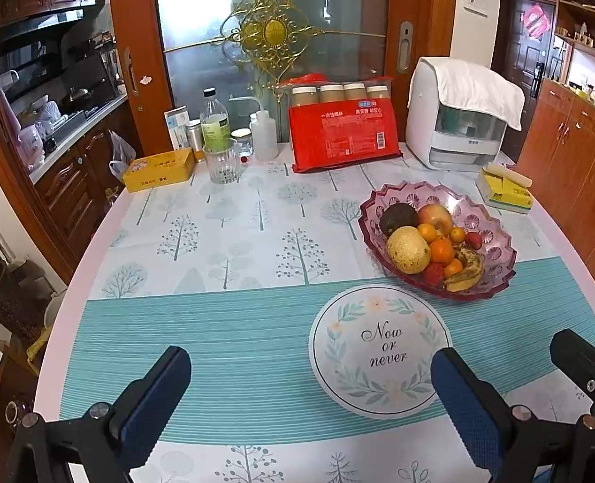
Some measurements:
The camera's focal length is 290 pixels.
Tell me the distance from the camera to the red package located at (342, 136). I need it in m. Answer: 0.634
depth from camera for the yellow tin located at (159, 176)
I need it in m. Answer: 0.656
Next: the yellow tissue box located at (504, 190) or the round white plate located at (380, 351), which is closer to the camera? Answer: round white plate
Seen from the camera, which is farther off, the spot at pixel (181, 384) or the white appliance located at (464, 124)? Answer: white appliance located at (464, 124)
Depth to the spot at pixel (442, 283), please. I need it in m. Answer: 0.384
